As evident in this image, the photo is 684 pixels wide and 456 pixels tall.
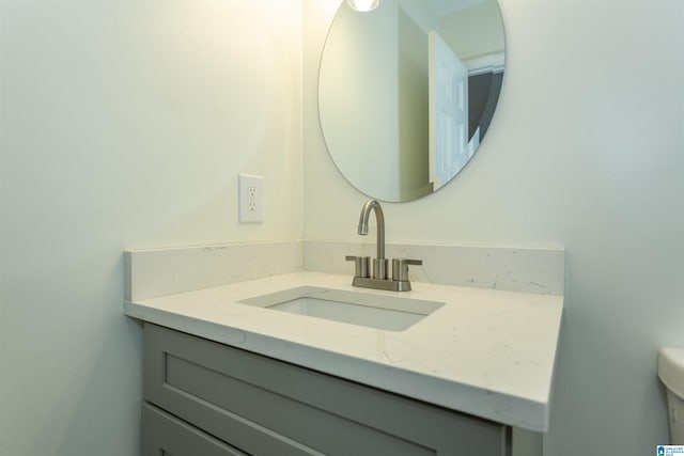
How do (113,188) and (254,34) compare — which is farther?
(254,34)

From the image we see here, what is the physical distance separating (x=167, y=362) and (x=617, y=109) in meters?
1.07

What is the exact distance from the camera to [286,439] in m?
0.50

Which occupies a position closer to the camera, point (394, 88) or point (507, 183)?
point (507, 183)

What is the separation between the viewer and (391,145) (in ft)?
3.39

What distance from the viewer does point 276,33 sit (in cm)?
108

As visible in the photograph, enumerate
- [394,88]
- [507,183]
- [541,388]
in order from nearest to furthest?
1. [541,388]
2. [507,183]
3. [394,88]

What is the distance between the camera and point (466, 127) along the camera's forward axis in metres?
0.90

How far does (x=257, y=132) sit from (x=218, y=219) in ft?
0.93

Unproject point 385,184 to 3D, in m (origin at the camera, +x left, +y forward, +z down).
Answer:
(-0.13, 1.03, -0.13)

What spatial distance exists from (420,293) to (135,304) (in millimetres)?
610

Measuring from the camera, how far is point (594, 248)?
775 millimetres

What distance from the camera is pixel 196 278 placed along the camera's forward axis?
0.82 meters

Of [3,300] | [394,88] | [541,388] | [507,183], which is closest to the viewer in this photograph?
[541,388]

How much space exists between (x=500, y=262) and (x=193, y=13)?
0.95 metres

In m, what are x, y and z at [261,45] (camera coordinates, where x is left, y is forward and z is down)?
(0.24, 1.02, -0.53)

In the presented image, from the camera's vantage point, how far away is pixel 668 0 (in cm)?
71

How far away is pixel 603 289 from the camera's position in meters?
0.77

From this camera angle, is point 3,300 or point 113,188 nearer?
point 3,300

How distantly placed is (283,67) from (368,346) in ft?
3.14

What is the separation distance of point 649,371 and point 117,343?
1103 mm

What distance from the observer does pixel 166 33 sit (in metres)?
0.78

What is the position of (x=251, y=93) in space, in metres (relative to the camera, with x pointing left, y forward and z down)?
(0.26, 0.99, -0.38)
